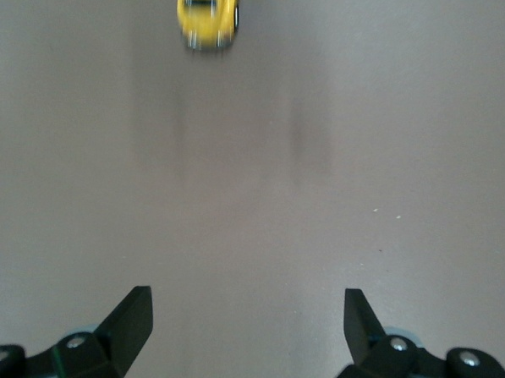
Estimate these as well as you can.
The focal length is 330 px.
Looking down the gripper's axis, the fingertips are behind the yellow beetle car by 86 millimeters.
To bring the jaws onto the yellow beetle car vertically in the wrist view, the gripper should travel 174 millimeters up.
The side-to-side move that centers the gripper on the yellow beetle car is 34 millimeters to the left.
